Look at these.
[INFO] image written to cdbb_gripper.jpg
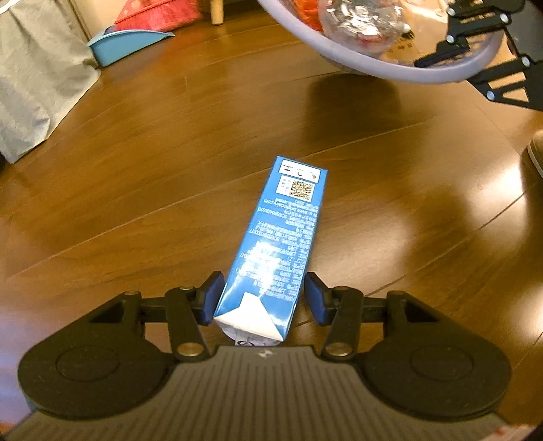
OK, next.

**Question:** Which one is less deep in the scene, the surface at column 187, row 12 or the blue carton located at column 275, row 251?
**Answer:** The blue carton located at column 275, row 251.

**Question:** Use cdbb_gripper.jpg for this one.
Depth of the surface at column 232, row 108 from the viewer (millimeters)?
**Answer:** About 283 millimeters.

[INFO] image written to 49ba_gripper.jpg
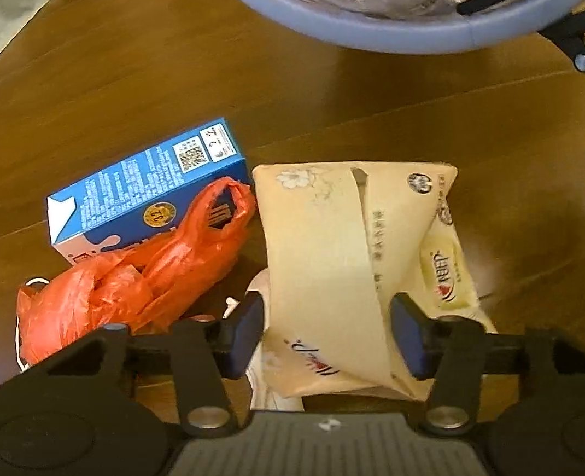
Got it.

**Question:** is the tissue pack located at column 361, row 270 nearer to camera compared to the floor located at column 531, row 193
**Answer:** Yep.

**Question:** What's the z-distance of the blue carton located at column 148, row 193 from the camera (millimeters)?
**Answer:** About 214 millimeters.

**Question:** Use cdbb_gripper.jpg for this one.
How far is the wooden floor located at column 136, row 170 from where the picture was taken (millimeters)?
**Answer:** About 252 millimeters.

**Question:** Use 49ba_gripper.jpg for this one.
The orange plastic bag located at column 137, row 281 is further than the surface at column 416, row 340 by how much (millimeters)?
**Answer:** About 96 millimeters.

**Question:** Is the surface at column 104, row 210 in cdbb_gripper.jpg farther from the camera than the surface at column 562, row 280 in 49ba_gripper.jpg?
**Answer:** Yep.

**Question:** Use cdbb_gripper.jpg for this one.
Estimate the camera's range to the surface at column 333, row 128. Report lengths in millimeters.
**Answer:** About 240 millimeters.

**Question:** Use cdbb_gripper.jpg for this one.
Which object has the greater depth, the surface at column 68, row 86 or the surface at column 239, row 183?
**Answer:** The surface at column 68, row 86.

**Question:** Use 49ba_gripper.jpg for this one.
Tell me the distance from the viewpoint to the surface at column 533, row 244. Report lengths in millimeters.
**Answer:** About 207 millimeters.

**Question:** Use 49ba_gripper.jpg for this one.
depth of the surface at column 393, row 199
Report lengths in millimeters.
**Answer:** About 156 millimeters.

